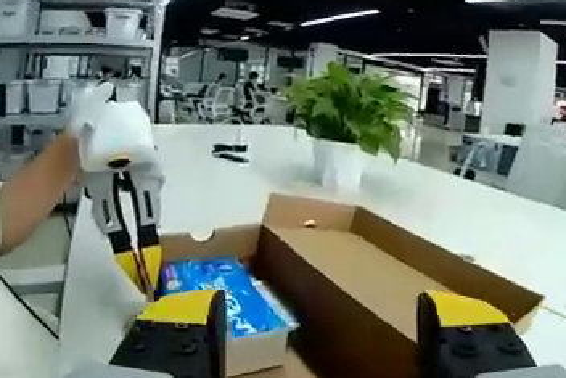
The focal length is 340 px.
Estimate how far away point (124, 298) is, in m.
0.334
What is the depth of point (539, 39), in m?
4.322
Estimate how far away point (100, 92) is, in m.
0.270
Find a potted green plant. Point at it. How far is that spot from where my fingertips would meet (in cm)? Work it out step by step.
Where the fingertips would meet: at (339, 279), depth ≈ 12.8 cm
Potted green plant: at (352, 115), depth ≈ 85.1 cm
Forward = object depth - fingertip depth = 85.1 - 12.8 = 72.3 cm
Right of the fingertips ≈ 9.4 cm
Down from the fingertips ≈ -12.2 cm
Straight-line distance = √(forward² + right² + down²) = √(72.3² + 9.4² + (-12.2)²) = 73.9 cm
